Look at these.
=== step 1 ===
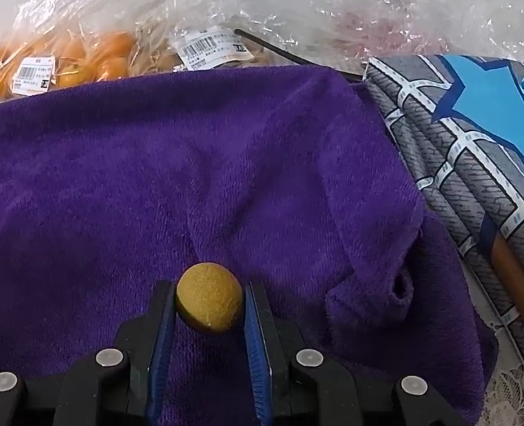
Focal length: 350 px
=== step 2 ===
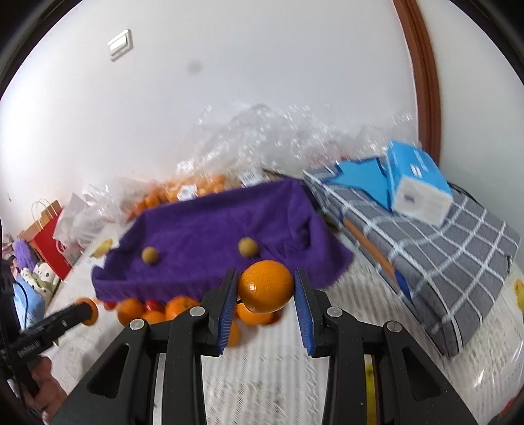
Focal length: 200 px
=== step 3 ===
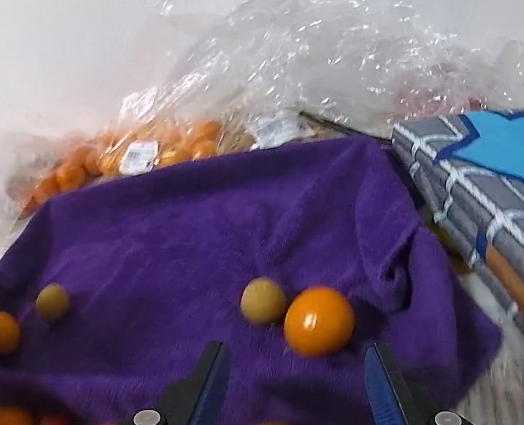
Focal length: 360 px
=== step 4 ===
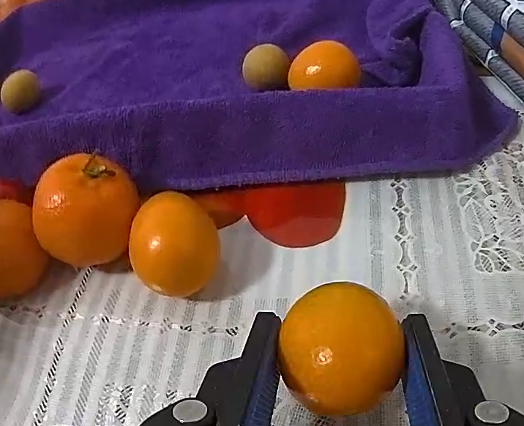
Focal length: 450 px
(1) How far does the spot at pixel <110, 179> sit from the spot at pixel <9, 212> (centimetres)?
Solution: About 4.7 cm.
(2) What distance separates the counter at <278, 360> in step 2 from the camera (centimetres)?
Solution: About 14.7 cm.
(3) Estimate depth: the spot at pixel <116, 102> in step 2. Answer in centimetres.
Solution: About 39.6 cm.
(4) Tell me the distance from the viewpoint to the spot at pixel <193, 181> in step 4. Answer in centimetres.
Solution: About 18.4 cm.
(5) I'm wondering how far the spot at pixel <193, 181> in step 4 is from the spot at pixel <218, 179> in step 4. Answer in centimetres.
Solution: About 1.1 cm.
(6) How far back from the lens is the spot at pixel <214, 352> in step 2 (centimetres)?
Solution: About 6.5 cm.
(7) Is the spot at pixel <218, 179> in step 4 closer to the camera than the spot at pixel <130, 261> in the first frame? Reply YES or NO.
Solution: NO.
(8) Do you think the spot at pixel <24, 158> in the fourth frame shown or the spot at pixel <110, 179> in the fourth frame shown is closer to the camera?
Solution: The spot at pixel <110, 179> in the fourth frame shown.
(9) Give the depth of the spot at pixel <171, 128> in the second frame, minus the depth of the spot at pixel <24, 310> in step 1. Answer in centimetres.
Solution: 32.8 cm.
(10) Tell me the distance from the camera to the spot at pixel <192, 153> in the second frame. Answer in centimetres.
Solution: About 47.8 cm.
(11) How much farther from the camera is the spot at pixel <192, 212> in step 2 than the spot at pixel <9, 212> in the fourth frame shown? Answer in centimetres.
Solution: 21.5 cm.
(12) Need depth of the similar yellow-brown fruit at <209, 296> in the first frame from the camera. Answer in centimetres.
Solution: About 11.1 cm.
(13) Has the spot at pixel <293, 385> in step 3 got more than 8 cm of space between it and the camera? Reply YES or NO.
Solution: YES.
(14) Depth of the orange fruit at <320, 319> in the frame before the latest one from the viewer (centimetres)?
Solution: About 15.1 cm.
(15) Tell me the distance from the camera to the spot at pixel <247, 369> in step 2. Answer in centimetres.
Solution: About 14.4 cm.
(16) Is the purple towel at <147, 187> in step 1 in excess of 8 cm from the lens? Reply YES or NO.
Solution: YES.
